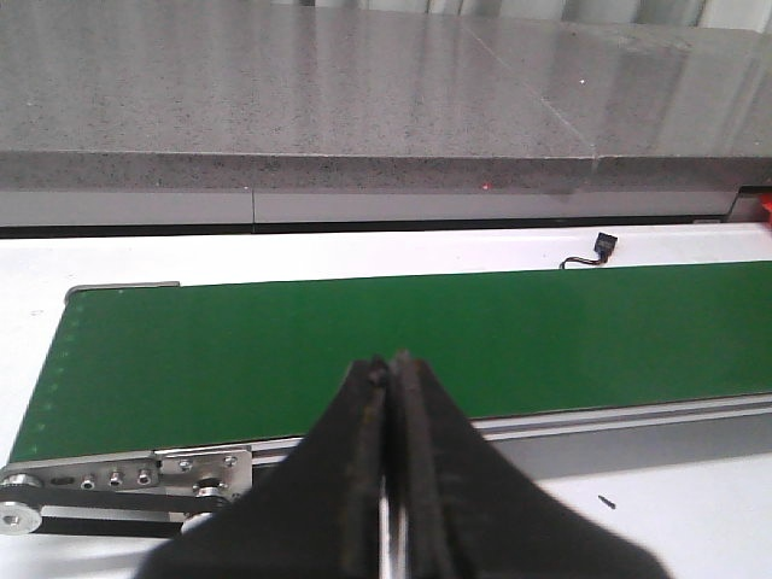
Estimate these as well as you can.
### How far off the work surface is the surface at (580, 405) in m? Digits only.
0.069

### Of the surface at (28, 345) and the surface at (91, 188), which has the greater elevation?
surface at (91, 188)

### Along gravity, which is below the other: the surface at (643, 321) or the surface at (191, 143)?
surface at (643, 321)

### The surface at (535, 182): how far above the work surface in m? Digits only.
0.063

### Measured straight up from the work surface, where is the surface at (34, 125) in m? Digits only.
0.097

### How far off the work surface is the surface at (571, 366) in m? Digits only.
0.070

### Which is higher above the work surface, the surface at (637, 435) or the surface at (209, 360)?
surface at (209, 360)

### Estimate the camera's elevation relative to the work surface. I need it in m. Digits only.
0.358

